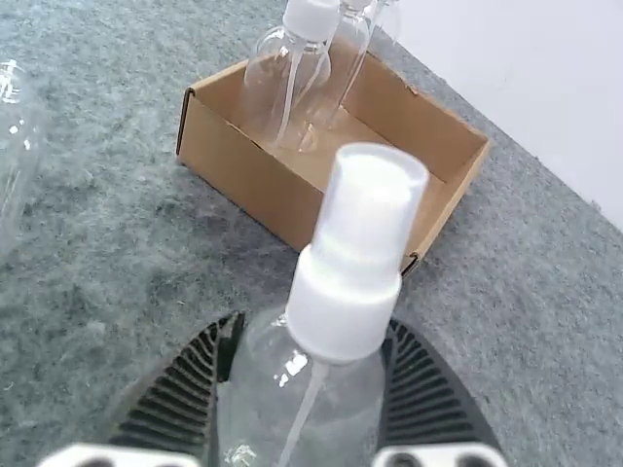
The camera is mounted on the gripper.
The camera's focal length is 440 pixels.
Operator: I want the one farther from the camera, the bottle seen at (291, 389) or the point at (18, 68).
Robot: The point at (18, 68) lies farther out.
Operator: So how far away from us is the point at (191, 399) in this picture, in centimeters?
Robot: It's 9.4 cm away.
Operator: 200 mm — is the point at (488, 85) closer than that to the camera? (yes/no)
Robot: no
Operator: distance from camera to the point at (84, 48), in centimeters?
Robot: I'd say 31.5 cm.
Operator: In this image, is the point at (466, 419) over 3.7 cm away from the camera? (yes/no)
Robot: yes
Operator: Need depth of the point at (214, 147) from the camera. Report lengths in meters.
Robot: Estimated at 0.249 m.
